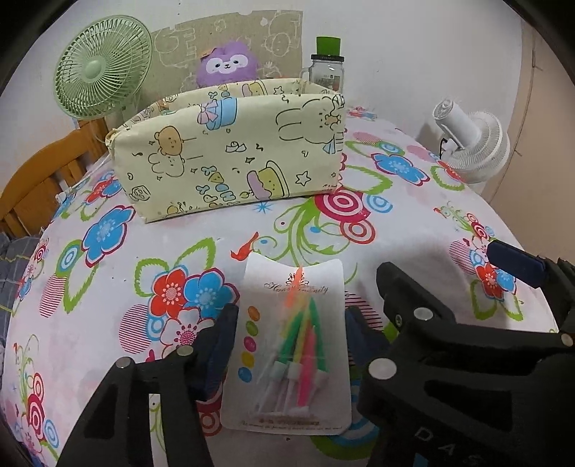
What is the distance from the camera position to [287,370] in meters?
0.107

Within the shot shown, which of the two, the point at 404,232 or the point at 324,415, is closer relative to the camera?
the point at 324,415

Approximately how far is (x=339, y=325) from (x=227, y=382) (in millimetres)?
72

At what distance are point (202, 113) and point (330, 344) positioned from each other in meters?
0.170

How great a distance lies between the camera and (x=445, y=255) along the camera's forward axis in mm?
160

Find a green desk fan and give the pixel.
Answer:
(102, 68)

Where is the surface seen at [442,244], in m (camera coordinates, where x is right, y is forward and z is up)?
(0.140, 0.168, 0.006)

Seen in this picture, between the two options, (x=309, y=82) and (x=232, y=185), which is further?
(x=309, y=82)

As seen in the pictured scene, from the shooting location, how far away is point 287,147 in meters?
0.161

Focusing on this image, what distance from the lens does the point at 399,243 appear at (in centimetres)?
17.0

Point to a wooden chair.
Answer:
(32,183)

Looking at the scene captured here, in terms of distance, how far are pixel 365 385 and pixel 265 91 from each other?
12.32 inches

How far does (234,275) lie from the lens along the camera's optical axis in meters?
0.152

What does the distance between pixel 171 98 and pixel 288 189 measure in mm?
216

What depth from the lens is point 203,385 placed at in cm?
6.2

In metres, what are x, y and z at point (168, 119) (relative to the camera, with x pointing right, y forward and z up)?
(-0.086, 0.119, 0.093)

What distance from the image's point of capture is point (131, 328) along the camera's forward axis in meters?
0.122

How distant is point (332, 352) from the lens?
11.3 centimetres

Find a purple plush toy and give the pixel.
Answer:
(228, 65)

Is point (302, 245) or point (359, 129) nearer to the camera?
point (302, 245)
